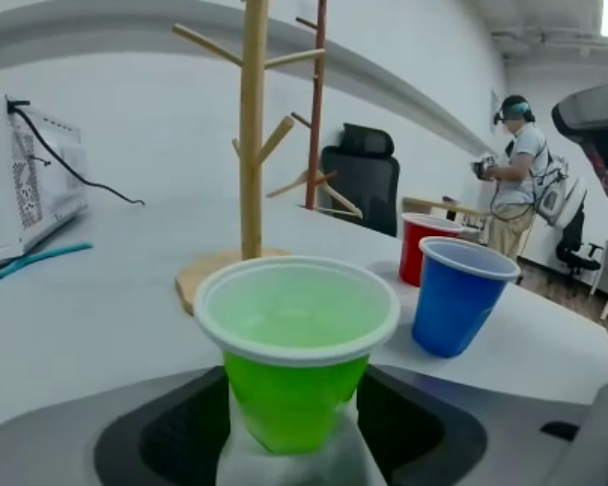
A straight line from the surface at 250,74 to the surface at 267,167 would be 36 inches long.
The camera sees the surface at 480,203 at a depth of 120 inches.
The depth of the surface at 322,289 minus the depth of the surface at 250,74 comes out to -3 inches.
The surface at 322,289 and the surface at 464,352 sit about 6 inches from each other.
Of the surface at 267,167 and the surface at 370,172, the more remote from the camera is the surface at 370,172.
